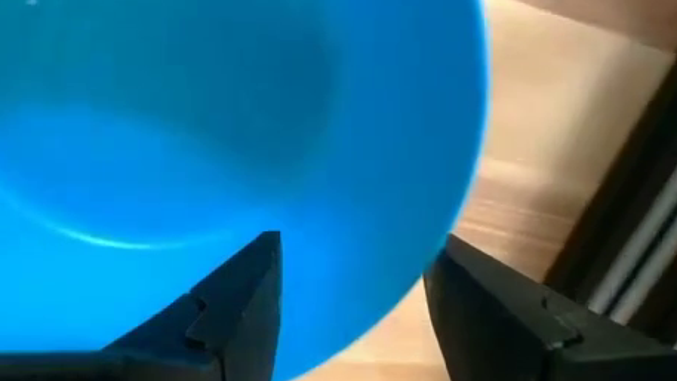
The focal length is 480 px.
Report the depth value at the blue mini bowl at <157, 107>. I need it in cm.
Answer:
~13.1 cm.
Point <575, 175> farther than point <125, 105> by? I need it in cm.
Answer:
~5.3 cm.
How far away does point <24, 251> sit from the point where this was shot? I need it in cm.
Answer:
~13.5 cm.
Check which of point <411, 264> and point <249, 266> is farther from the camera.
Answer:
Point <411, 264>.
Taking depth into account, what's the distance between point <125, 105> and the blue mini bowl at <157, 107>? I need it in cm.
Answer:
~0.9 cm.
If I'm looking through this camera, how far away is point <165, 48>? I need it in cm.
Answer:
~12.4 cm.
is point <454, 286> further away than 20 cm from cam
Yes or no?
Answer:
No.
